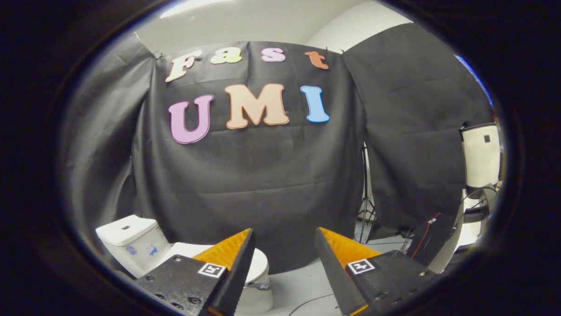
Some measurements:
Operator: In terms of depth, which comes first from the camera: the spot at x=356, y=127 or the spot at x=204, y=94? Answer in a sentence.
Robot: Out of the spot at x=356, y=127 and the spot at x=204, y=94, closest to the camera is the spot at x=204, y=94.
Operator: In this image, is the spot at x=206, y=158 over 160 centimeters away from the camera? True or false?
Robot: false
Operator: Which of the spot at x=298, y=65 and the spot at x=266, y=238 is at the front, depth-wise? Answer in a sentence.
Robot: Between the spot at x=298, y=65 and the spot at x=266, y=238, the one closer to the camera is the spot at x=266, y=238.
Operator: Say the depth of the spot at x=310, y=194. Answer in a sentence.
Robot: From the viewpoint of this photo, the spot at x=310, y=194 is 79.1 centimeters away.
